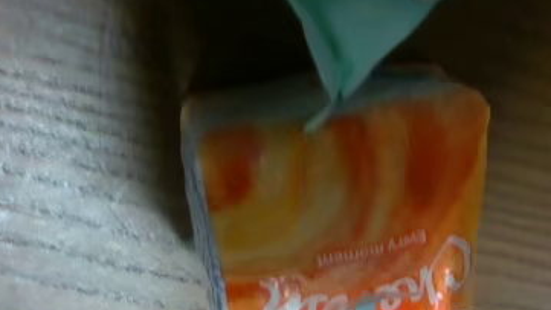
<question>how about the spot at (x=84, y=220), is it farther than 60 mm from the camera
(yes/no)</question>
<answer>yes</answer>
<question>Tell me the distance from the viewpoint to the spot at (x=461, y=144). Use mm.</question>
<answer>82 mm from the camera.</answer>
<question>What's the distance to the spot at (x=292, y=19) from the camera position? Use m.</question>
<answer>Roughly 0.097 m from the viewpoint.</answer>
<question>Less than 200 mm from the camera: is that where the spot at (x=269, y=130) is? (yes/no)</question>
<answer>yes</answer>
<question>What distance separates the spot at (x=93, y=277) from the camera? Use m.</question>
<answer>The depth is 0.113 m.</answer>
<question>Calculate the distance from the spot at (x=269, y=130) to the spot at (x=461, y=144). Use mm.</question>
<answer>I'd say 33 mm.</answer>
